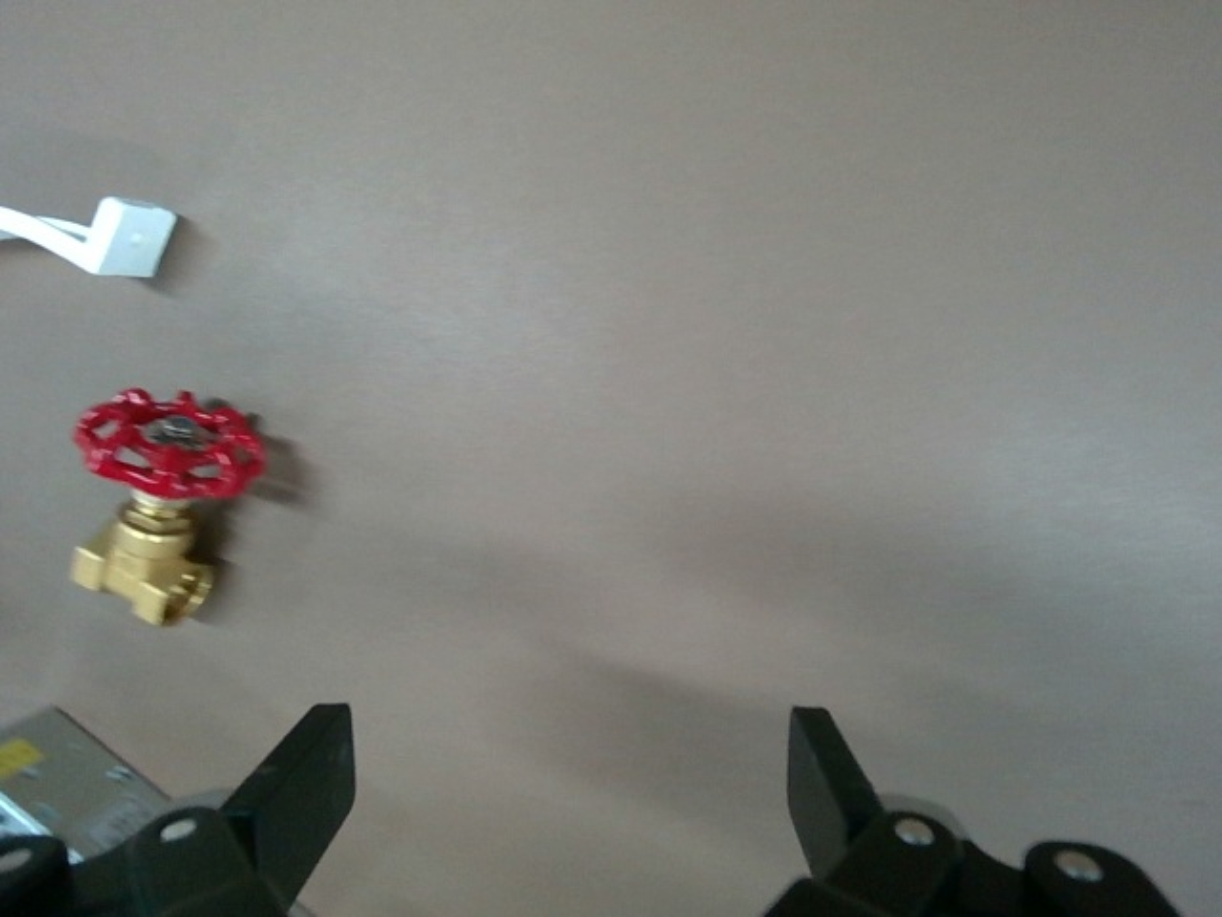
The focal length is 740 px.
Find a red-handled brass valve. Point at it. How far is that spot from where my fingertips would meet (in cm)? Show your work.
Where the fingertips would meet: pixel (570, 746), depth ~ 16.4 cm
Red-handled brass valve: pixel (180, 453), depth ~ 22.0 cm
Ahead = object depth - fingertip depth = 22.0 - 16.4 = 5.6 cm
Right of the fingertips ~ -12.0 cm
Down from the fingertips ~ -6.6 cm
Straight-line distance = sqrt(ahead**2 + right**2 + down**2) = sqrt(5.6**2 + (-12.0)**2 + (-6.6)**2) = 14.8 cm
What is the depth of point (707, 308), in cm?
24.1
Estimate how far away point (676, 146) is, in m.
0.238
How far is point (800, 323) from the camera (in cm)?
23.9
